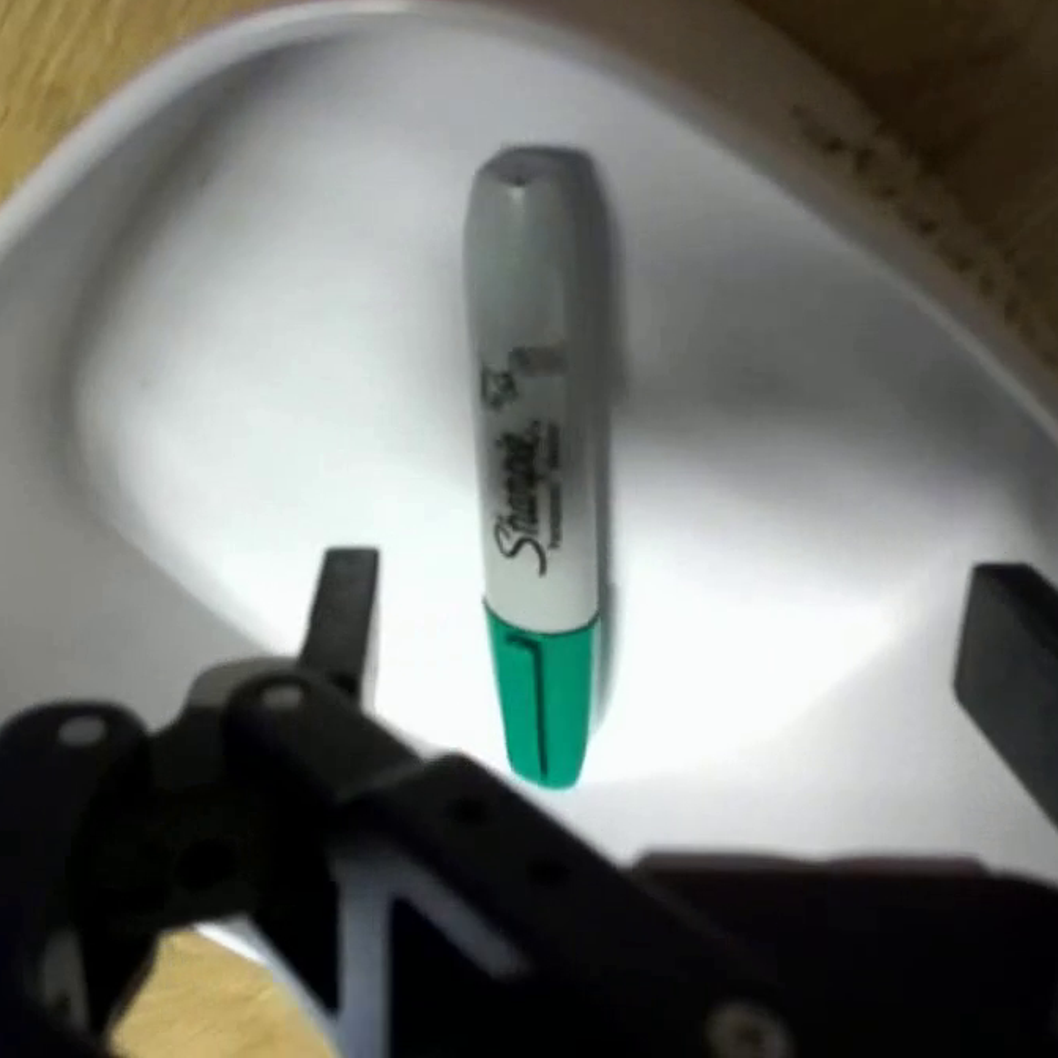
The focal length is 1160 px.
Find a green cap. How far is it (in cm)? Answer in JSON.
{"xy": [546, 661], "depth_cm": 22.0}
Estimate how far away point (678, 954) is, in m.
0.075
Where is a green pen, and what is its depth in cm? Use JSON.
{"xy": [532, 208], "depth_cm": 17.0}
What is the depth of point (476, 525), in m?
0.222
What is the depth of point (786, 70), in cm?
14.3
